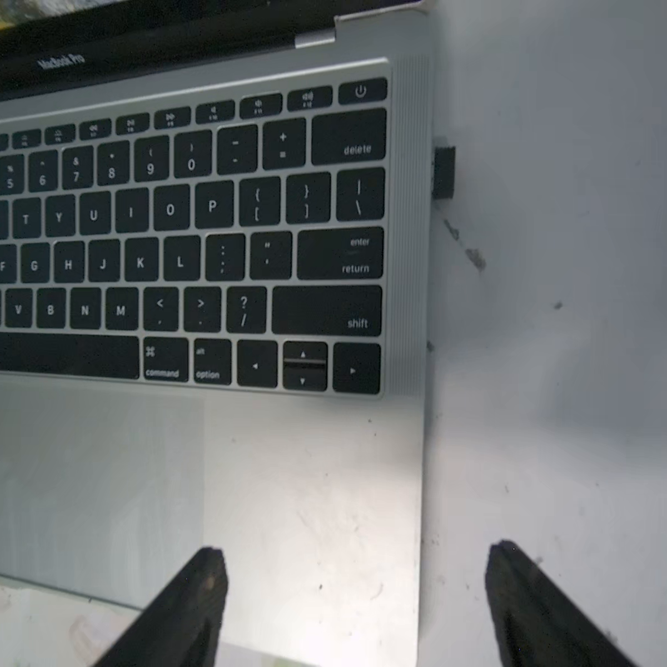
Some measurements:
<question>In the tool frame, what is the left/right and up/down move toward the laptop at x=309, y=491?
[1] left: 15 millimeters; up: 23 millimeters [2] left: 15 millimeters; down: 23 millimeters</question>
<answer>[2] left: 15 millimeters; down: 23 millimeters</answer>
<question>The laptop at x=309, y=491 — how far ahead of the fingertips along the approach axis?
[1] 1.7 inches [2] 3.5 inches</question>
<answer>[1] 1.7 inches</answer>
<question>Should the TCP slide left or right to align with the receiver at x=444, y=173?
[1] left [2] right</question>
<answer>[2] right</answer>
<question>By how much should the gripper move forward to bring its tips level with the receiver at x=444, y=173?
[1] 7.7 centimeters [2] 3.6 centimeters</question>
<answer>[1] 7.7 centimeters</answer>
